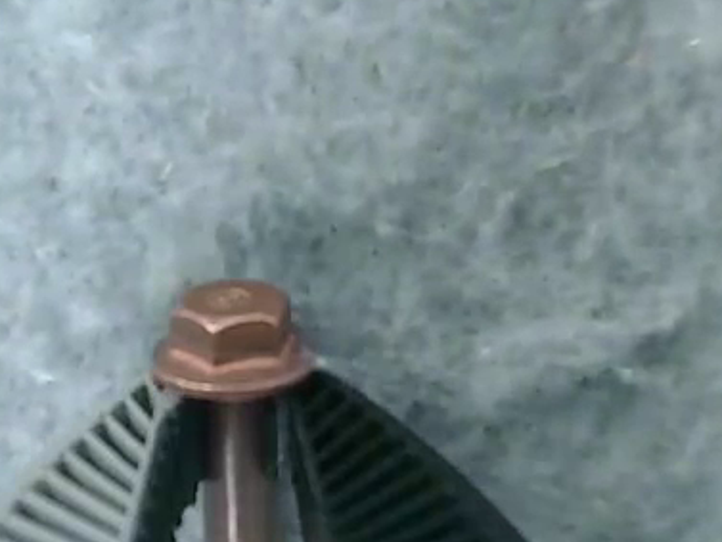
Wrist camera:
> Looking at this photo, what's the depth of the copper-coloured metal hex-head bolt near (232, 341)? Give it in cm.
10.9cm
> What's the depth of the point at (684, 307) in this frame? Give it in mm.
142mm
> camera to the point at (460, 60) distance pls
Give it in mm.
129mm
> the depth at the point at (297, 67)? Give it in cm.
12.7cm
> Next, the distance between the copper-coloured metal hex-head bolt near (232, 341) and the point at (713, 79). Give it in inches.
3.3in
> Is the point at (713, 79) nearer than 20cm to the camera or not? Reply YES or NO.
YES
